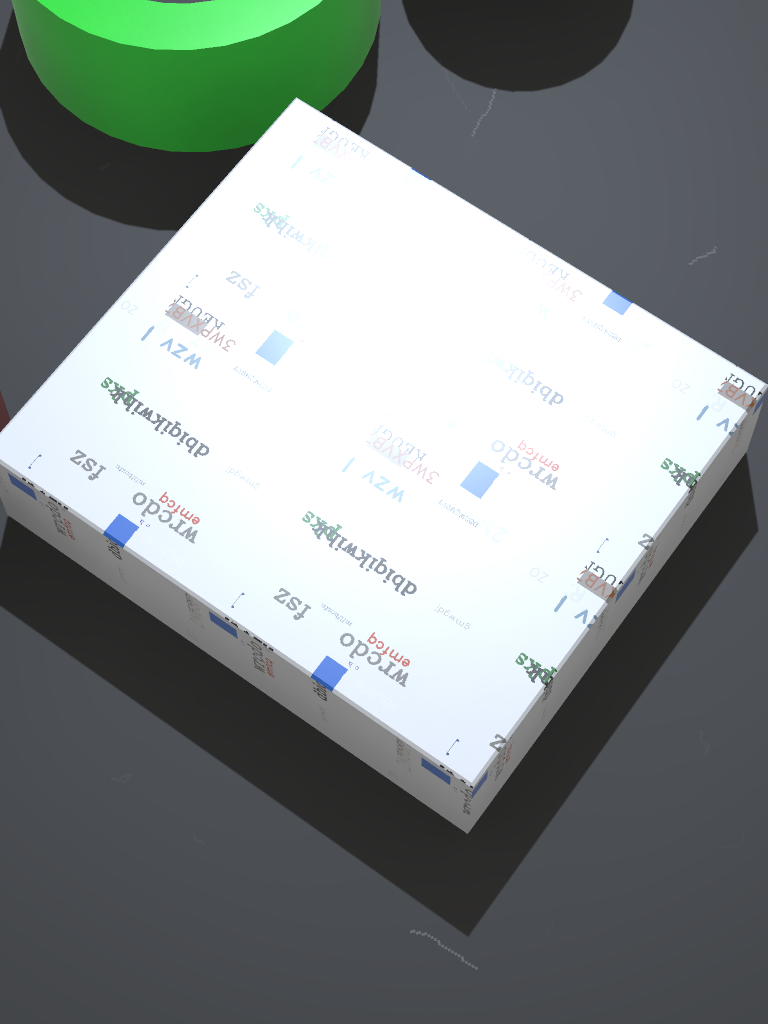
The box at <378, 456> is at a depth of 0.546 m.
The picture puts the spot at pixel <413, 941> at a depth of 0.537 m.
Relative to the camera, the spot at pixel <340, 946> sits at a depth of 0.536 m.
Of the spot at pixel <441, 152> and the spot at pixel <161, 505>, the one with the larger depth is the spot at pixel <441, 152>.
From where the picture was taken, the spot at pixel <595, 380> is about 0.555 m away.
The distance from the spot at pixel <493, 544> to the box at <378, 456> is 0.036 m.
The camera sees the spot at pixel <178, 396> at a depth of 0.553 m.
